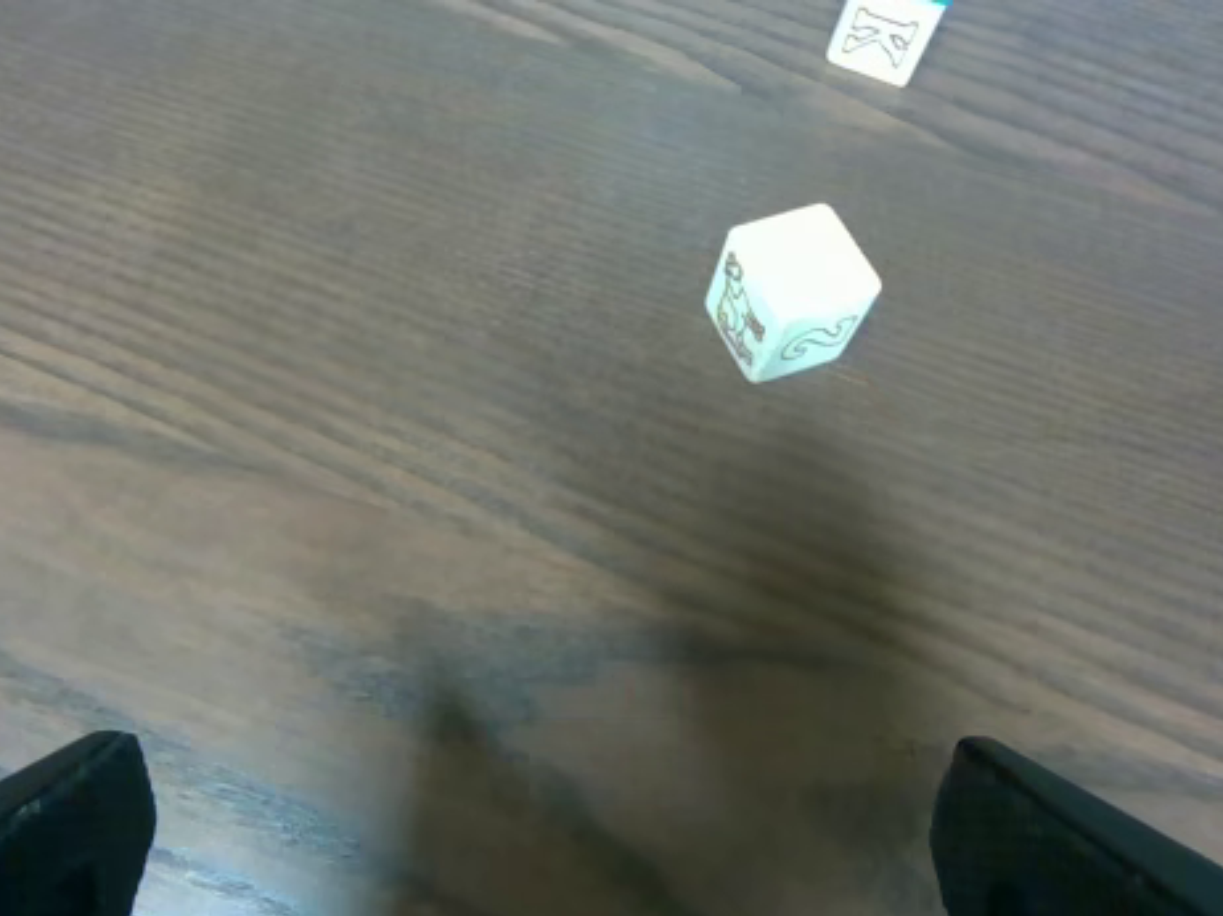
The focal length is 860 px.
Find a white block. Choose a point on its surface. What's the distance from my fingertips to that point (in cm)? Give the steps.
Where the fingertips would meet: pixel (526, 782), depth ≈ 9.5 cm
White block: pixel (798, 287), depth ≈ 20.8 cm
Ahead = object depth − fingertip depth = 20.8 − 9.5 = 11.3 cm
Right of the fingertips ≈ 6.4 cm
Down from the fingertips ≈ -8.0 cm
Total distance = √(ahead² + right² + down²) = √(11.3² + 6.4² + (-8.0)²) = 15.3 cm
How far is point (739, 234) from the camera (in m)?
0.215
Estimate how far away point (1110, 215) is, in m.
0.267
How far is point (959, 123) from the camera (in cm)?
28.1
